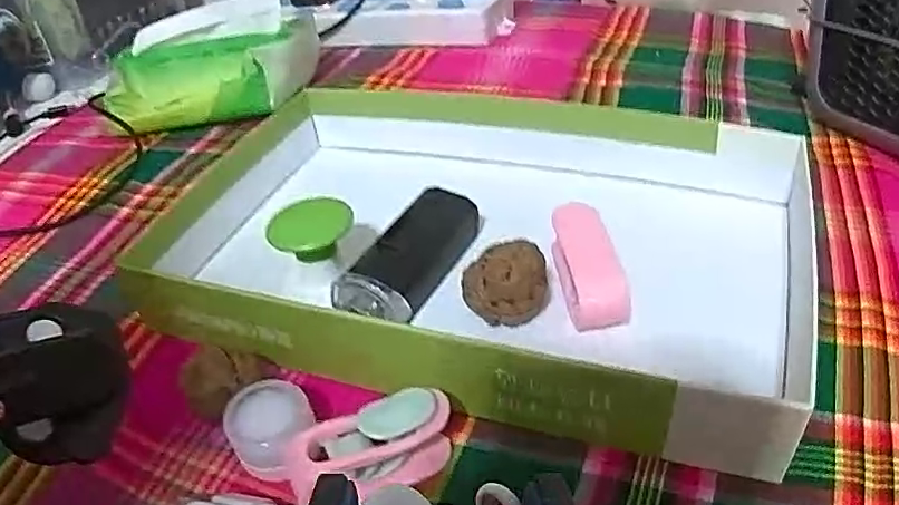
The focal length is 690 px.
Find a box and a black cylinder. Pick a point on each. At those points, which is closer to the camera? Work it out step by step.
Box: pixel (572, 396), depth ≈ 18.6 cm
Black cylinder: pixel (411, 256), depth ≈ 24.6 cm
Comparison: 18.6 < 24.6
Closer to the camera: box
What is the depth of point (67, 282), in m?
0.30
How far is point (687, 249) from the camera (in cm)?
25.8
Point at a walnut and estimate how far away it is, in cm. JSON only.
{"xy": [215, 376], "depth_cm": 21.2}
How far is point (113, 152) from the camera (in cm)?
40.7
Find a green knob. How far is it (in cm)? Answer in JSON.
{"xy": [310, 225], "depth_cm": 24.9}
